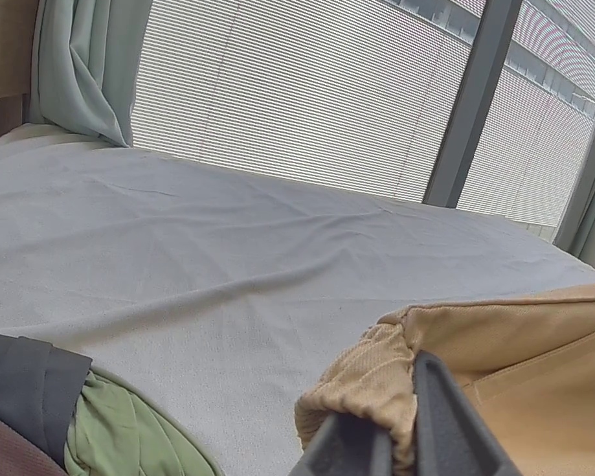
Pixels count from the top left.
The point at [212, 122] is how far from the camera? Write numbers in words.
one hundred nine centimetres

quick check: the point at [335, 317] or the point at [151, 368] closer to cam?
the point at [151, 368]

What distance separates the point at [333, 3] from the camera? Write numbers in words.
one hundred centimetres

